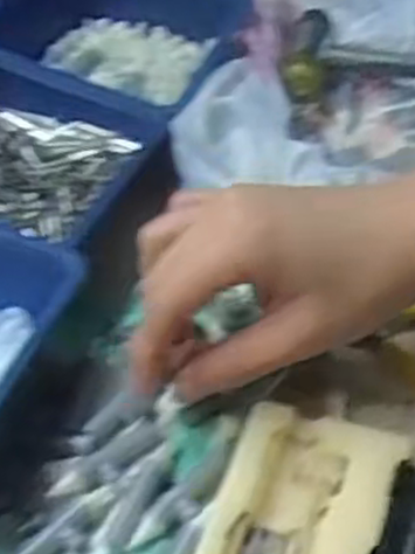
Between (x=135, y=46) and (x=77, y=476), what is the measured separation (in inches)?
11.00

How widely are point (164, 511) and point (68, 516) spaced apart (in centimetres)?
3.6

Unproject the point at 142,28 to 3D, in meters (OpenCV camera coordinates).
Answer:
(-0.038, -0.144, 0.535)

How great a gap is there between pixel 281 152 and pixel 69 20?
19.7 centimetres

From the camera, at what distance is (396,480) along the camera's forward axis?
1.054 feet

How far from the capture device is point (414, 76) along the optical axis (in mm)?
496

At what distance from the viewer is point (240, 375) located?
0.329 m

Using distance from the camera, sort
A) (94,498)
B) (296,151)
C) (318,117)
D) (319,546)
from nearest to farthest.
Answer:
1. (319,546)
2. (94,498)
3. (296,151)
4. (318,117)

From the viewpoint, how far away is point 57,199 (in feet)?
1.429

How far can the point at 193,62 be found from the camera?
20.27 inches

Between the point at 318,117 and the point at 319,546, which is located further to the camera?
the point at 318,117

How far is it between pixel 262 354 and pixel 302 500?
5.4cm

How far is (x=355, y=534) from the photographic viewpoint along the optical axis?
1.000 ft

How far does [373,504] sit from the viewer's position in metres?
0.312

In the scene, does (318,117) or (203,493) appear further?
(318,117)

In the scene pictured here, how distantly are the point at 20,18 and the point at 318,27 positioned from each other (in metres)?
0.176

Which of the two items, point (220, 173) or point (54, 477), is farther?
point (220, 173)

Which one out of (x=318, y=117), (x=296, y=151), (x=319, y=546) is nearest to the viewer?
(x=319, y=546)

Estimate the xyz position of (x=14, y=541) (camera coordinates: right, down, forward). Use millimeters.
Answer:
(-73, 100, 331)

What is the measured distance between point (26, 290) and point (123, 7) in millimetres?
227

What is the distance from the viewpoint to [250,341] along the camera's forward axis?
0.325 m

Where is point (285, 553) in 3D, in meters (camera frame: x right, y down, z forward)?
(0.027, 0.096, 0.305)

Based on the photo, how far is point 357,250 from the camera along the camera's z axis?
31.3cm
